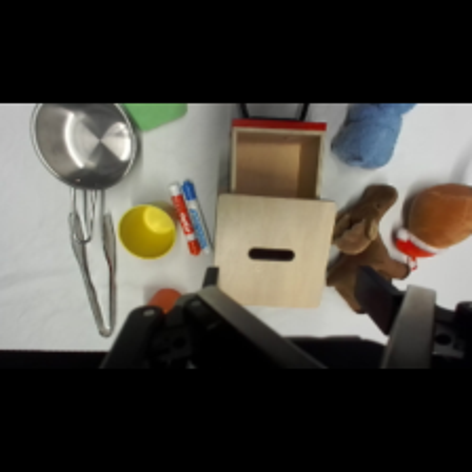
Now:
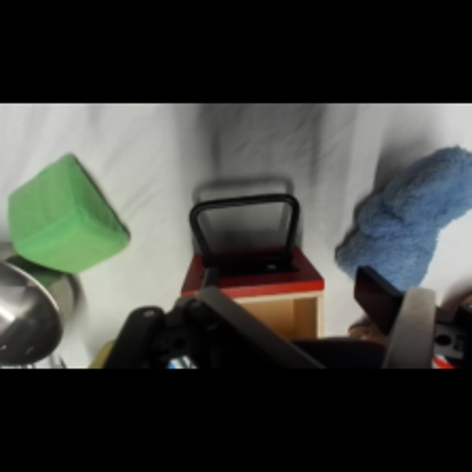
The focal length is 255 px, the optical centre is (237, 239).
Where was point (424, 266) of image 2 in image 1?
[391, 142]
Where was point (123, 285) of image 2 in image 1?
[173, 150]
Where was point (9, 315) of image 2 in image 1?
[81, 164]
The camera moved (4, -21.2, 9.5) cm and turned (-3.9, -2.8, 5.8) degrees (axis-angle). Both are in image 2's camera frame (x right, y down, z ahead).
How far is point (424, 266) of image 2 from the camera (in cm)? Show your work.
In image 1: (391, 142)
Lens distortion: small
Without the rotation = (391, 142) rotated by (3.9, 2.8, -5.8) degrees = (401, 101)
Parallax in y = 101 − 266 = -165 px
Pixels from centre = 101 − 239 = -138 px
Depth = (focal length × move down − pixels from centre × move ahead) / parallax = (255 × (-21.2) − (-138) × 9.5) / (-165) = (-5406 − (-1311)) / (-165) = -4095 / (-165) = 24.8 cm
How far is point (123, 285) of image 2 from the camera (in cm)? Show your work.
In image 1: (173, 150)
Lens distortion: small
Without the rotation = (173, 150) rotated by (3.9, 2.8, -5.8) degrees = (175, 138)
Parallax in y = 138 − 285 = -147 px
Pixels from centre = 138 − 239 = -101 px
Depth = (focal length × move down − pixels from centre × move ahead) / parallax = (255 × (-21.2) − (-101) × 9.5) / (-147) = (-5406 − (-959.5)) / (-147) = -4446.5 / (-147) = 30.2 cm
